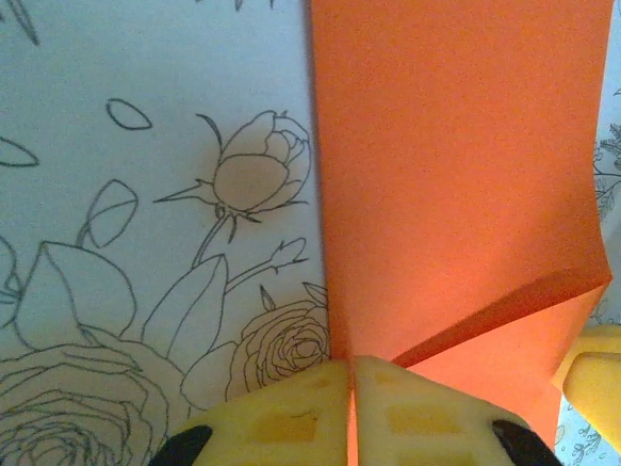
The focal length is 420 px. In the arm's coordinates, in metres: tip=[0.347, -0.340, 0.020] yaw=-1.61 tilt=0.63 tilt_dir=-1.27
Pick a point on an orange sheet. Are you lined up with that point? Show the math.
Orange sheet: pixel (458, 78)
Spot straight below the gripper: (349, 375)
Offset right in the picture ≈ 0.028 m
Offset up in the picture ≈ 0.064 m
Picture right, in the arm's axes = (cos(yaw), sin(yaw)) = (cos(-1.61), sin(-1.61)) = (-0.039, -0.999)
Picture up, in the arm's axes = (-sin(yaw), cos(yaw)) = (0.999, -0.039)
Move = offset right × picture right + offset up × picture up = 0.028 × (-0.039, -0.999) + 0.064 × (0.999, -0.039) = (0.063, -0.030) m
New position = tip + move = (0.347, -0.340) + (0.063, -0.030) = (0.410, -0.370) m
Distance to move = √(0.063² + (-0.030)²) = 0.070 m
Lined up (within 0.02 m)? 0.070 ≥ 0.02, so no
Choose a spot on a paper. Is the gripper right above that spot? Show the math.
Paper: pixel (164, 293)
Spot straight below the gripper: (349, 375)
Offset right in the picture ≈ -0.036 m
Offset up in the picture ≈ 0.030 m
Picture right, in the arm's axes = (cos(yaw), sin(yaw)) = (cos(-1.61), sin(-1.61)) = (-0.039, -0.999)
Picture up, in the arm's axes = (-sin(yaw), cos(yaw)) = (0.999, -0.039)
Move = offset right × picture right + offset up × picture up = -0.036 × (-0.039, -0.999) + 0.030 × (0.999, -0.039) = (0.031, 0.035) m
New position = tip + move = (0.347, -0.340) + (0.031, 0.035) = (0.378, -0.305) m
Distance to move = √(0.031² + 0.035²) = 0.047 m
Lined up (within 0.02 m)? 0.047 ≥ 0.02, so no
